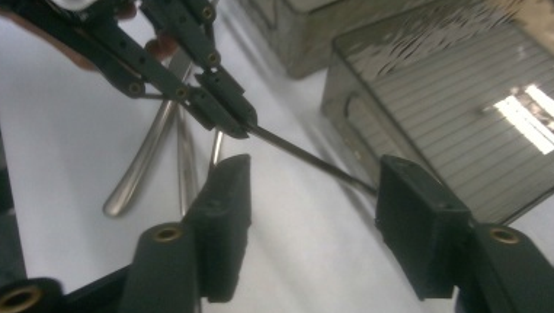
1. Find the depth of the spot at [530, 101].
~28.5 cm
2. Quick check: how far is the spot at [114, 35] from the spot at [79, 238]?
~15.9 cm
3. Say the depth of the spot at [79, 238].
~23.0 cm
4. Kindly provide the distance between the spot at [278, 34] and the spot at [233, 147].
~10.5 cm
